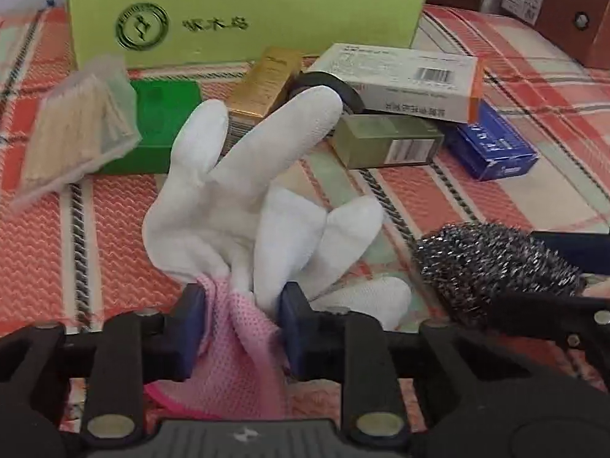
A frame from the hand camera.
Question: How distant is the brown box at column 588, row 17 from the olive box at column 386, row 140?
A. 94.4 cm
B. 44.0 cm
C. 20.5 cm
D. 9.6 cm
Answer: B. 44.0 cm

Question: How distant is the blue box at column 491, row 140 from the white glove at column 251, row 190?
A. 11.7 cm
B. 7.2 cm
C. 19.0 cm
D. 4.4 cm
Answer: C. 19.0 cm

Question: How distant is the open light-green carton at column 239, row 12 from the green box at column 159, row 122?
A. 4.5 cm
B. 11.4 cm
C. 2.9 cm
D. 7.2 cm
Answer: B. 11.4 cm

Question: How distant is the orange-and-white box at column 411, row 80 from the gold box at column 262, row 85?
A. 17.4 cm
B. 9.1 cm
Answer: B. 9.1 cm

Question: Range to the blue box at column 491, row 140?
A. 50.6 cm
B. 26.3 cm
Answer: B. 26.3 cm

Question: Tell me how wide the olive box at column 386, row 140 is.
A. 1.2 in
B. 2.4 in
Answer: A. 1.2 in

